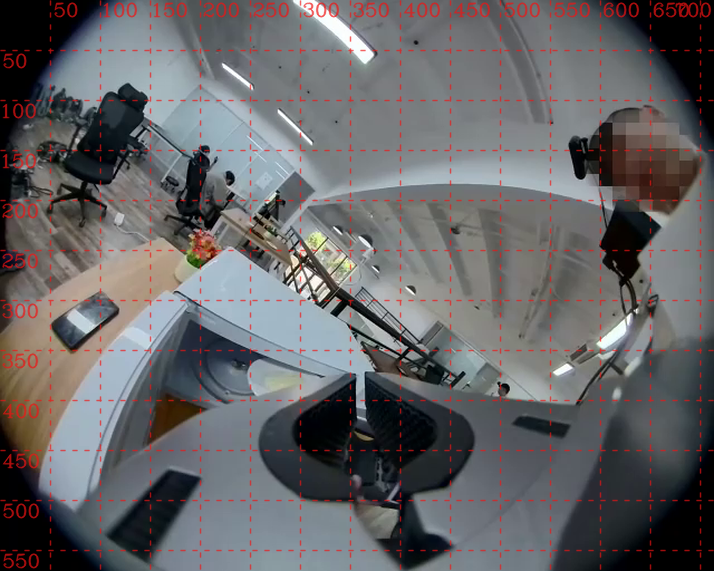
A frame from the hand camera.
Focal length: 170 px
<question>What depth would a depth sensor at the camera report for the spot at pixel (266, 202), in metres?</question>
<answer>4.23</answer>
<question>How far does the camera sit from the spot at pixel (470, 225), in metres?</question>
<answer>2.90</answer>
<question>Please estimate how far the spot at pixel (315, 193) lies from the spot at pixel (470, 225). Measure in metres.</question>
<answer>4.37</answer>
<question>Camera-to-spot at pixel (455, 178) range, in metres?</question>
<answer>1.04</answer>
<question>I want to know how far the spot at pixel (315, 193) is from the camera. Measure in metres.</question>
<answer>4.74</answer>
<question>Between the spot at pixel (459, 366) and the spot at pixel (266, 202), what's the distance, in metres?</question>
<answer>8.41</answer>
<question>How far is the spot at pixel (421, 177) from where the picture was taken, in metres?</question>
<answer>1.40</answer>
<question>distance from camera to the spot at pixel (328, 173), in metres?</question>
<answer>4.46</answer>
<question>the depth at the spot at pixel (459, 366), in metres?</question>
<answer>5.36</answer>
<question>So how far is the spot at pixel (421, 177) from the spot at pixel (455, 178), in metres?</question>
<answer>0.45</answer>
